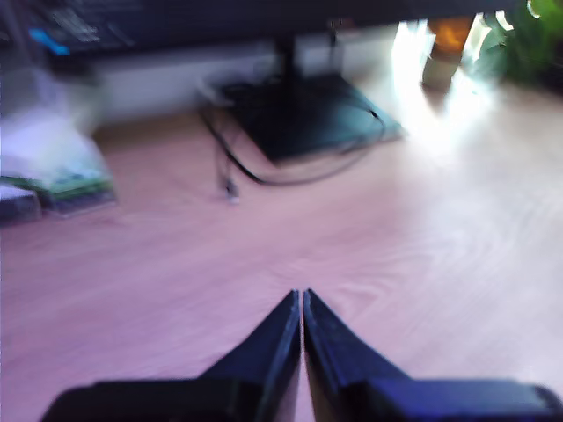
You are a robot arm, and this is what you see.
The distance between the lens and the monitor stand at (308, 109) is 50.9 cm.
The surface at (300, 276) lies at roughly 31.8 cm from the camera.
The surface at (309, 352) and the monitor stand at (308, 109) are 43.8 cm apart.
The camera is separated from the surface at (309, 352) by 10.8 cm.
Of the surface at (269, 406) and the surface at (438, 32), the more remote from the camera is the surface at (438, 32).
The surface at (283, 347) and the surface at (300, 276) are 22.5 cm apart.
